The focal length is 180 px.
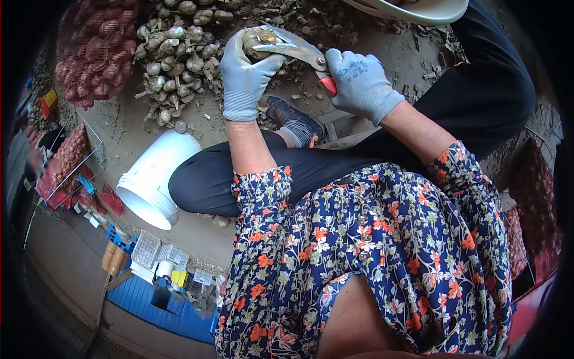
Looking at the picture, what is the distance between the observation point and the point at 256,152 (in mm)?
289

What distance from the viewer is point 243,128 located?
0.857 ft

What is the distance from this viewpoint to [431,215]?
169 millimetres

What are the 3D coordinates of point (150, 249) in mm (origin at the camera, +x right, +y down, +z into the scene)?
(-2334, 1081, 2353)

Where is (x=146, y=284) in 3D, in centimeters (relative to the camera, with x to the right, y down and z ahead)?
(-534.7, 374.8, 468.1)

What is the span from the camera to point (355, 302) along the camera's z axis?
0.15 meters

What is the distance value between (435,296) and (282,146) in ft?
1.49

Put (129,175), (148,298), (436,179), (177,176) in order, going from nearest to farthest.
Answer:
1. (436,179)
2. (177,176)
3. (129,175)
4. (148,298)

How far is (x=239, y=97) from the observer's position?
231 mm

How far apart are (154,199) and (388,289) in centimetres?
68.0

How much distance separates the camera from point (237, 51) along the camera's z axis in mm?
194

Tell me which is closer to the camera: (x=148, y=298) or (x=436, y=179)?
(x=436, y=179)

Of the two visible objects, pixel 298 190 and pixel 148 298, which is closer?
pixel 298 190

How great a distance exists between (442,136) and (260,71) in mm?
274

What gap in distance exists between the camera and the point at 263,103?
0.55 meters

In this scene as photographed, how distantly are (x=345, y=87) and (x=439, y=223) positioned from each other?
0.22 metres

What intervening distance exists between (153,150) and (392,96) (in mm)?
803

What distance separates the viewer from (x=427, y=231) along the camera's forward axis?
152mm

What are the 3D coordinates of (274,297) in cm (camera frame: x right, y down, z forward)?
(-1.4, 12.0, 17.2)

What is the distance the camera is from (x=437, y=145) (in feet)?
0.62

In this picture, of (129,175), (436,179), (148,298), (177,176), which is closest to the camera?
(436,179)

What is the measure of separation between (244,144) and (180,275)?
6118 mm
